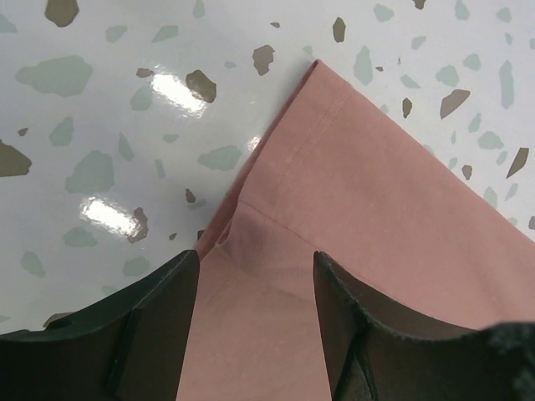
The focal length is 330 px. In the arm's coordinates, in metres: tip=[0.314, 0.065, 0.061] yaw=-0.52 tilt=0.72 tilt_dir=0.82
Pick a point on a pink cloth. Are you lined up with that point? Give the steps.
Pink cloth: at (338, 183)
Going straight down, the gripper lands at: (241, 232)
Offset right in the picture ≈ 0.063 m
Offset up in the picture ≈ 0.028 m
Picture right, in the arm's axes = (cos(yaw), sin(yaw)) = (cos(-0.52), sin(-0.52)) = (0.868, -0.497)
Picture up, in the arm's axes = (-sin(yaw), cos(yaw)) = (0.497, 0.868)
Move = offset right * picture right + offset up * picture up = 0.063 * (0.868, -0.497) + 0.028 * (0.497, 0.868) = (0.069, -0.007) m
Target = tip + move = (0.314, 0.065) + (0.069, -0.007) = (0.383, 0.058) m
Length of the move = sqrt(0.069^2 + (-0.007)^2) = 0.069 m
Lined up (within 0.02 m)? 0.069 >= 0.02, so no
